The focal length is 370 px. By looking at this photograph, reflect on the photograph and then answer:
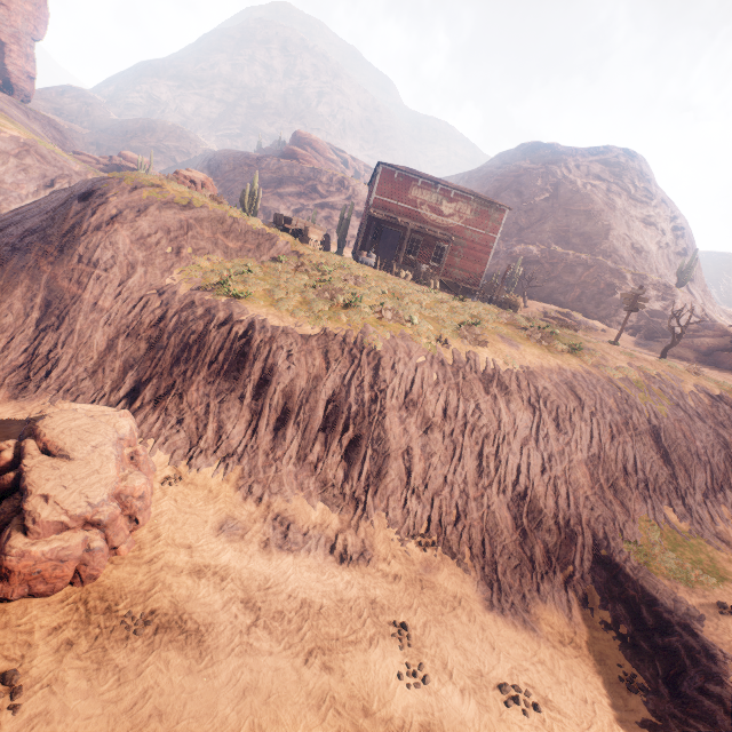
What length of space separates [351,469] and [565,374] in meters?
9.63

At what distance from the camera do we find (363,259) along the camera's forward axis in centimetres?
2409

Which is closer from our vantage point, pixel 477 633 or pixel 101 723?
pixel 101 723

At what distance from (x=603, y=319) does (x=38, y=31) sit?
8946 centimetres

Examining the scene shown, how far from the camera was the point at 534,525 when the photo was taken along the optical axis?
11.4 m

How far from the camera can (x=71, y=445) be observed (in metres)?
7.96

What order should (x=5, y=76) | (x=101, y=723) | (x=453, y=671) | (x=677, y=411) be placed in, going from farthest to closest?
(x=5, y=76), (x=677, y=411), (x=453, y=671), (x=101, y=723)

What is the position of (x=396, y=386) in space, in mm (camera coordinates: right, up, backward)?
(1047, -692, -12648)

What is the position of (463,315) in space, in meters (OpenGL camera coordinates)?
(4.80, 2.50, -17.97)

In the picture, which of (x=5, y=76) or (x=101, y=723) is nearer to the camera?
(x=101, y=723)

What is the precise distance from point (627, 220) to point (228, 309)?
58199mm

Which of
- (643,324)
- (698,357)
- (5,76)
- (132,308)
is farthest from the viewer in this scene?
(5,76)

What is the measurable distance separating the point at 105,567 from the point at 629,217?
215 ft

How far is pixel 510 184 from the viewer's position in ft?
191

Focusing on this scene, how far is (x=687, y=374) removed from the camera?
56.5 ft

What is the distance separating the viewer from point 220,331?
13000 millimetres

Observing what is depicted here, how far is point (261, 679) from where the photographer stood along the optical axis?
6.43 m

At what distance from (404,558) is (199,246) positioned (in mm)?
16128

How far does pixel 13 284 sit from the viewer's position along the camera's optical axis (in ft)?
46.3

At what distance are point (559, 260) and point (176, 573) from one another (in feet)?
148

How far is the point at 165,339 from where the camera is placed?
13117 mm

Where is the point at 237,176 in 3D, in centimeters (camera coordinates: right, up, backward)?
(-2048, 3013, -5825)

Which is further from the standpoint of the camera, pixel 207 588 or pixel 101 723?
pixel 207 588
